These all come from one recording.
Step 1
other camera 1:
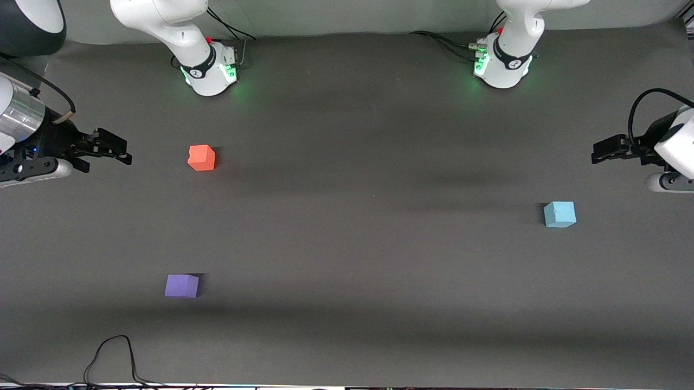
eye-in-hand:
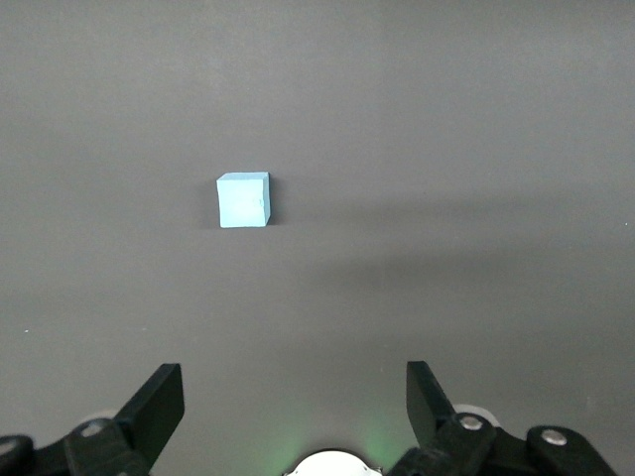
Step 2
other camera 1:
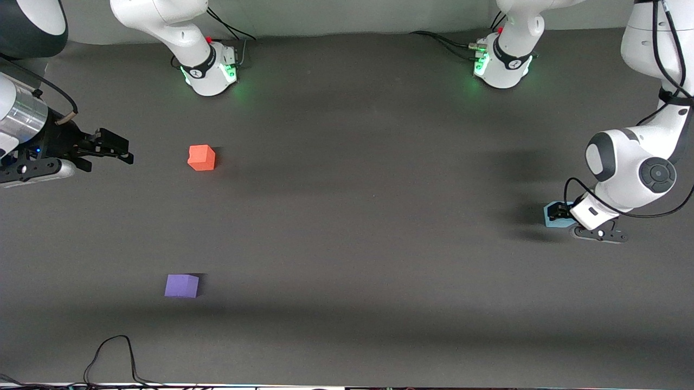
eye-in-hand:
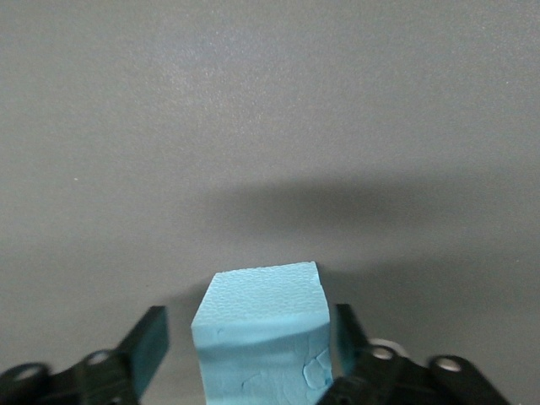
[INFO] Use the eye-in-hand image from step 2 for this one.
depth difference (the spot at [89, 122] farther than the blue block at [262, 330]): 4.7 cm
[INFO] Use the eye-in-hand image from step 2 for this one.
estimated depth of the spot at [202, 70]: 17.1 cm
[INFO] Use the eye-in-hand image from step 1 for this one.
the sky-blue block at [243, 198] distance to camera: 48.3 cm
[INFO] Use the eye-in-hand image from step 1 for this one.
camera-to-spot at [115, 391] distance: 64.3 cm
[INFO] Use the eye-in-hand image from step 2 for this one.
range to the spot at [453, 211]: 17.9 cm
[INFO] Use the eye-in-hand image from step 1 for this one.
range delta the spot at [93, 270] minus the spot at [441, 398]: 45.5 cm
